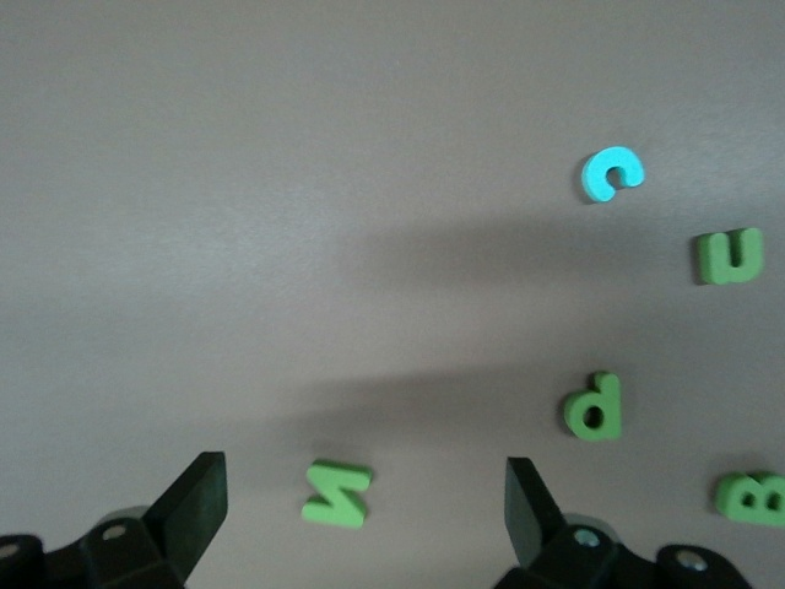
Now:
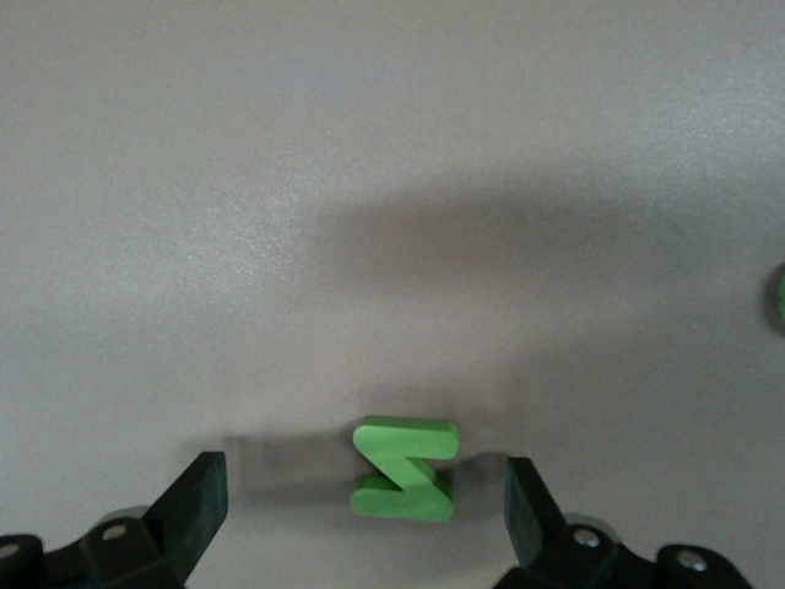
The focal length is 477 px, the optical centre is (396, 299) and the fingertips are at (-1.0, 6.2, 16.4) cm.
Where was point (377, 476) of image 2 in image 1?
[318, 497]
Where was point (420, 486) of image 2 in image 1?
[344, 506]
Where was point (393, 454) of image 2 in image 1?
[330, 485]
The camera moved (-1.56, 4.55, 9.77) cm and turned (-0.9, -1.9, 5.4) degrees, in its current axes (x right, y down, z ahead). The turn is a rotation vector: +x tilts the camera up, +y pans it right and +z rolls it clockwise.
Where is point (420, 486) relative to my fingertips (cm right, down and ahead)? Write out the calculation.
Same point in image 1: (344, 506)
Lens distortion: small
With the camera's turn undone = (344, 506) rotated by (0.9, 1.9, -5.4) degrees = (379, 500)
Parallax in x = 379 - 420 = -41 px
Pixels from centre = 379 - 396 = -17 px
Depth = (focal length · move right - pixels from centre · move ahead) / parallax = (477 · (-1.56) - (-17) · 9.77) / (-41) = (-744.12 - (-166.09)) / (-41) = -578.03 / (-41) = 14.1 cm
Right of the camera = (x - centre x) · depth / focal length = (420 - 396) · 14.1 / 477 = 0.7 cm
Down from the camera = (y - centre y) · depth / focal length = (486 - 299) · 14.1 / 477 = 5.5 cm
From the fingertips = (right, down, depth) - fingertips = (0.7, 5.5, 14.1) - (-1.0, 6.2, 16.4) = (1.7, -0.7, -2.3) cm
Between the fingers? yes
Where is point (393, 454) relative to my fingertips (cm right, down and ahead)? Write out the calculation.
Same point in image 1: (330, 485)
Lens distortion: small
With the camera's turn undone = (330, 485) rotated by (0.9, 1.9, -5.4) degrees = (364, 480)
Parallax in x = 364 - 393 = -29 px
Pixels from centre = 364 - 396 = -32 px
Depth = (focal length · move right - pixels from centre · move ahead) / parallax = (477 · (-1.56) - (-32) · 9.77) / (-29) = (-744.12 - (-312.64)) / (-29) = -431.48 / (-29) = 14.9 cm
Right of the camera = (x - centre x) · depth / focal length = (393 - 396) · 14.9 / 477 = -0.1 cm
Down from the camera = (y - centre y) · depth / focal length = (454 - 299) · 14.9 / 477 = 4.8 cm
From the fingertips = (right, down, depth) - fingertips = (-0.1, 4.8, 14.9) - (-1.0, 6.2, 16.4) = (0.9, -1.4, -1.5) cm
Between the fingers? maybe
